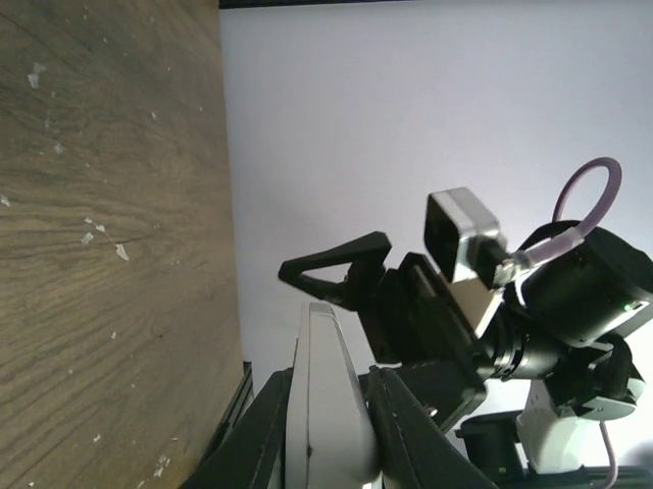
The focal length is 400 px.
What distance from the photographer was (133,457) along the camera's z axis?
1.147 feet

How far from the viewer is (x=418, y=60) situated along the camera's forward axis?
78.4cm

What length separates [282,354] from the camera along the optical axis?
0.842 metres

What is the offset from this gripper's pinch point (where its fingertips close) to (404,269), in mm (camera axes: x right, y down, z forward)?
(53, -19, 194)

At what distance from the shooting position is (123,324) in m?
0.347

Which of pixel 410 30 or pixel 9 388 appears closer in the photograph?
pixel 9 388

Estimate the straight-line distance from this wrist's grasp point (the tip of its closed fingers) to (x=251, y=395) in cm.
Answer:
80.6

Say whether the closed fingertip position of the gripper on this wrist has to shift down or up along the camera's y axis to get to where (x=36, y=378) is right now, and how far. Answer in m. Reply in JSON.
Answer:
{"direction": "down", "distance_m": 0.045}

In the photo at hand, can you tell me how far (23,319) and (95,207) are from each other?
109 millimetres

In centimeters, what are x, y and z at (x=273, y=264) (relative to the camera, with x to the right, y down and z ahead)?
(-11.5, 3.3, 81.5)

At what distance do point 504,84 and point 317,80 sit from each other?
1.226 ft

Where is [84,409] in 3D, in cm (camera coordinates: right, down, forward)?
(-17.9, 11.7, 28.6)

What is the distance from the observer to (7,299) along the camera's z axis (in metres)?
0.223

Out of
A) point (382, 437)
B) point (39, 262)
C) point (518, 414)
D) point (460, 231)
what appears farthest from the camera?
point (518, 414)

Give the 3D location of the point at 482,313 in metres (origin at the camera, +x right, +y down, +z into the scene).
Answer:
(0.088, 0.038, 0.231)

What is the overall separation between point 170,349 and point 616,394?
1.360 ft

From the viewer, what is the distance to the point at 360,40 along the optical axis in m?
0.777

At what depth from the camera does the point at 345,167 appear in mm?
799

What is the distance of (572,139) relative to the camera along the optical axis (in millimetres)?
810

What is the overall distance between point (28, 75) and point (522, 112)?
817 millimetres

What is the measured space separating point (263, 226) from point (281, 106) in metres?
0.239

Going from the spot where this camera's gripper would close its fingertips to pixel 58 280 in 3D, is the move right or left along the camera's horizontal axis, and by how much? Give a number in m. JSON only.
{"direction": "left", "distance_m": 0.183}

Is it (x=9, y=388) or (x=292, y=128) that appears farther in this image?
(x=292, y=128)

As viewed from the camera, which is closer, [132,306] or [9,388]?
[9,388]

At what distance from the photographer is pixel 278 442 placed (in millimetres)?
61

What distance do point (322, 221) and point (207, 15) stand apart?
40.9 centimetres

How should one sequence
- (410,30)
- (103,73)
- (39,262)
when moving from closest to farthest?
(39,262), (103,73), (410,30)
